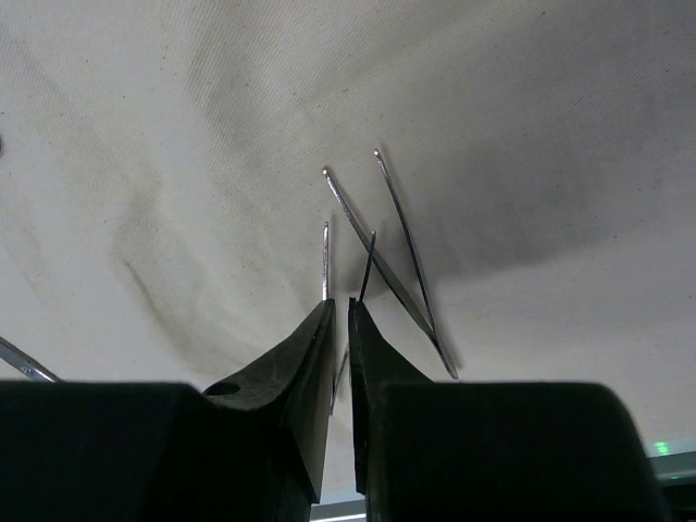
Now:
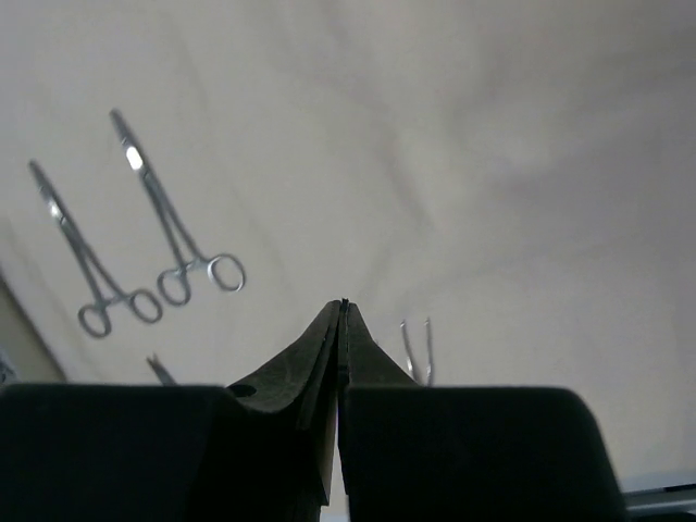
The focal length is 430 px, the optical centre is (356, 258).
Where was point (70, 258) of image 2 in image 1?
out of view
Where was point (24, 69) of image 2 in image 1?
out of view
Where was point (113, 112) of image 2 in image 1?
out of view
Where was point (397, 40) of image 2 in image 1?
out of view
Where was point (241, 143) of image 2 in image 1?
out of view
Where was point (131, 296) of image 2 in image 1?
out of view
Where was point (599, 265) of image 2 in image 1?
out of view
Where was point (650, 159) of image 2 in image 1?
out of view
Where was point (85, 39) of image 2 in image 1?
out of view
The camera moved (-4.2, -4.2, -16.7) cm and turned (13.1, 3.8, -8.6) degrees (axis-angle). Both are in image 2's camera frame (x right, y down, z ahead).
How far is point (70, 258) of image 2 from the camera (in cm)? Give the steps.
Match in image 1: out of view, so can't triangulate
Estimated depth: about 32.0 cm
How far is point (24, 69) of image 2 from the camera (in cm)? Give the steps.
Match in image 1: out of view, so can't triangulate
Estimated depth: about 27.1 cm
